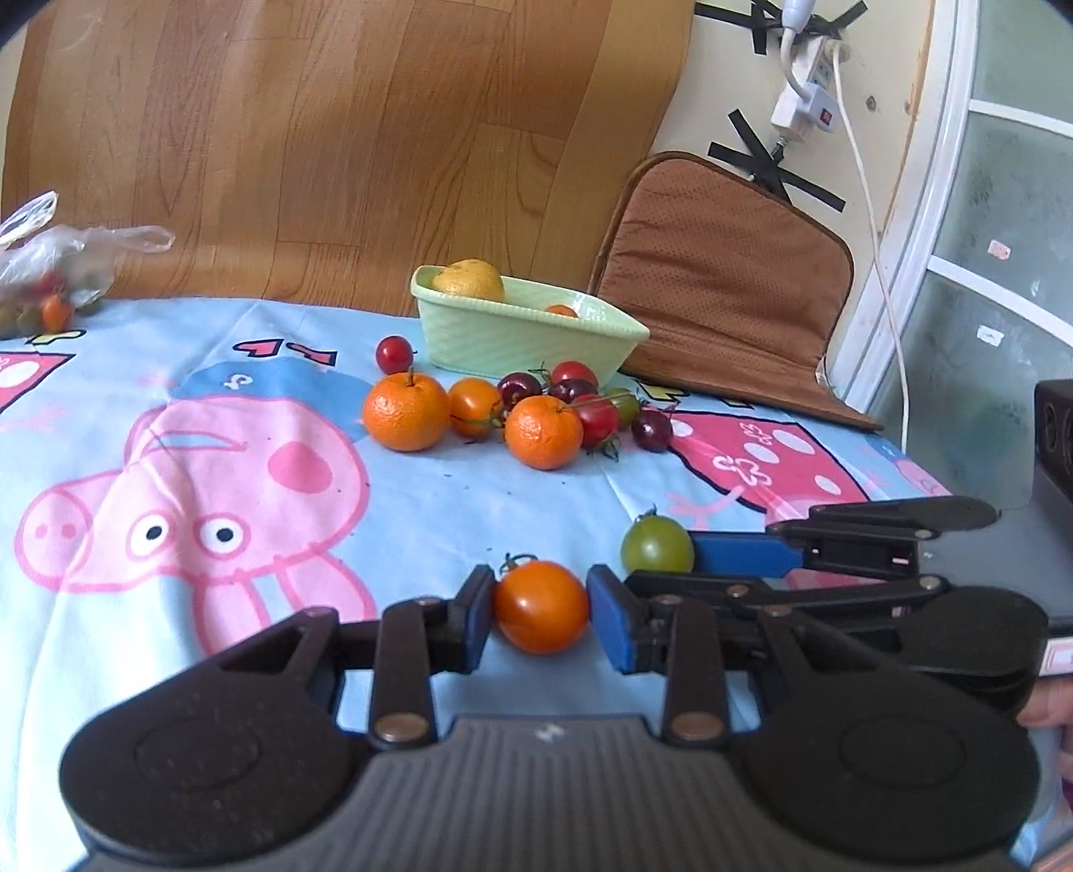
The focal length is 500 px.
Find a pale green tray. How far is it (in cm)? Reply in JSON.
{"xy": [475, 337], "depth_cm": 31.9}
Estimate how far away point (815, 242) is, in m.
0.536
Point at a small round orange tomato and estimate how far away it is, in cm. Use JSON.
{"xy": [542, 604], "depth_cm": 14.0}
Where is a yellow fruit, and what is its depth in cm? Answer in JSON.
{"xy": [475, 280], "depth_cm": 38.4}
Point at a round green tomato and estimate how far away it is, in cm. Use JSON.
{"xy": [657, 543], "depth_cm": 18.4}
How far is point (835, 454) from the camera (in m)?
0.395
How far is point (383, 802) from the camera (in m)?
0.044
